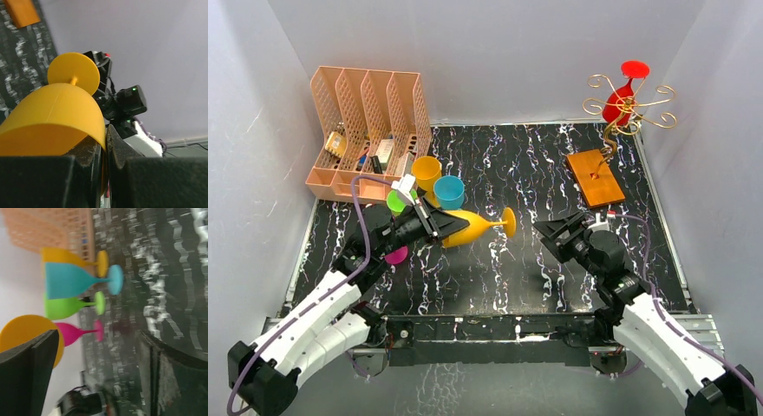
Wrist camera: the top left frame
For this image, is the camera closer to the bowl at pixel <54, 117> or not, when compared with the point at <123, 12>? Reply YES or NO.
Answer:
YES
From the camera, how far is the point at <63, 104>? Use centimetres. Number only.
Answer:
10.6
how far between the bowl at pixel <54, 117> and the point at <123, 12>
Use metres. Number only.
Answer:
0.681
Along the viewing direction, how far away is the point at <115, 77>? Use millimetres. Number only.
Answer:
760
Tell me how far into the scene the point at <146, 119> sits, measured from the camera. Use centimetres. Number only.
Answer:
81.0
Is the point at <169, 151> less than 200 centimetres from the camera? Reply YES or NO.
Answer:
YES
